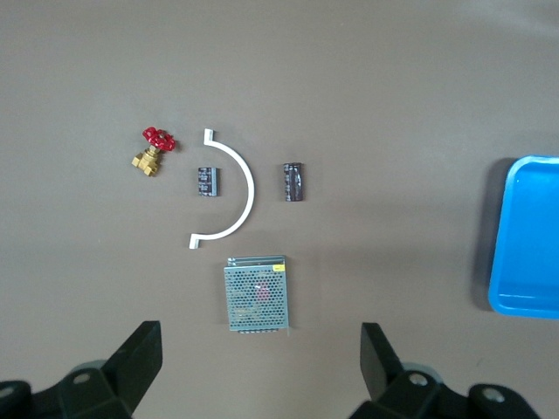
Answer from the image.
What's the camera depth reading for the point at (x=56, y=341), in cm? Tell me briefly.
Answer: Around 60.9 cm.
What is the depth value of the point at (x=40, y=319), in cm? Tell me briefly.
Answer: 60.3 cm.
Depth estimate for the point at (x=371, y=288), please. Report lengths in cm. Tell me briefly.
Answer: Somewhere near 58.9 cm.
